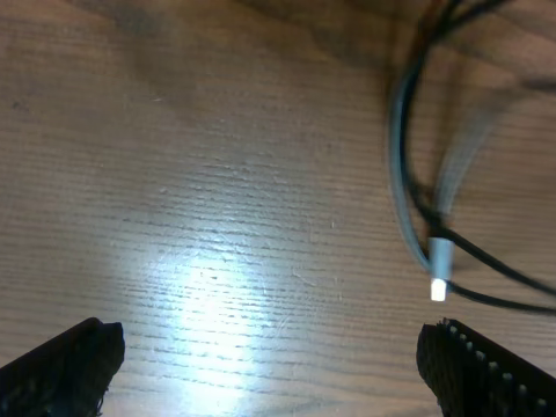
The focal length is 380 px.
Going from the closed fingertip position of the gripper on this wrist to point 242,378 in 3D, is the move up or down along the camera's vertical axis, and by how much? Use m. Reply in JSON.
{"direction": "down", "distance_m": 0.059}

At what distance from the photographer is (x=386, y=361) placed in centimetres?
21.1

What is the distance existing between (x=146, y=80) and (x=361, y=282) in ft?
0.454

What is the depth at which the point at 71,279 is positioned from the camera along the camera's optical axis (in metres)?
0.178

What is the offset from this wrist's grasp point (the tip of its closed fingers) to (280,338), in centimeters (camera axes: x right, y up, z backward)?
(0.4, -3.5, -10.5)

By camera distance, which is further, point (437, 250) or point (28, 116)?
point (437, 250)

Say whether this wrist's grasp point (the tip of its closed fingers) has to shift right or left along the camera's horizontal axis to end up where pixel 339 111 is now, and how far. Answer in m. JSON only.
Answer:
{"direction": "right", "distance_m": 0.029}

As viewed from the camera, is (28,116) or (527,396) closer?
(527,396)

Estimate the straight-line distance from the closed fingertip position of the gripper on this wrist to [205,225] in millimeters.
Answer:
90

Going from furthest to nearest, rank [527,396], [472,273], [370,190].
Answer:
1. [472,273]
2. [370,190]
3. [527,396]

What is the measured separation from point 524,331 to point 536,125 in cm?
11.7

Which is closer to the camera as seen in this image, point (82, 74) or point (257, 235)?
point (82, 74)

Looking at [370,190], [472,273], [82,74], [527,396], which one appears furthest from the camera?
[472,273]

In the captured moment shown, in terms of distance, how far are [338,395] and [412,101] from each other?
16.5 centimetres

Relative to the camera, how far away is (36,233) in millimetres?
169

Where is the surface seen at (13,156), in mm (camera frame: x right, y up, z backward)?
(-113, 22, -158)

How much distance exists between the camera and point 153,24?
0.147m

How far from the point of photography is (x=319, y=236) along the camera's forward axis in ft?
0.600

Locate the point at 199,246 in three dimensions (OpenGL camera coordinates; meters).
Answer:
(-0.037, -0.018, -0.179)

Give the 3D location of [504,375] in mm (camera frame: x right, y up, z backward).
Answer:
(42, -31, -69)

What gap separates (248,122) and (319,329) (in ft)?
0.373

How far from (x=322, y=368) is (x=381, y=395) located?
4.2cm

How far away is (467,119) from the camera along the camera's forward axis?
17.1cm

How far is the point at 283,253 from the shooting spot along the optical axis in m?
0.184

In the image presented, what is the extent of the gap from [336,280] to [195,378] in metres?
0.094

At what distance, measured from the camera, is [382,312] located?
0.200 metres

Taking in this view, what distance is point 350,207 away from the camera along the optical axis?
0.589 feet
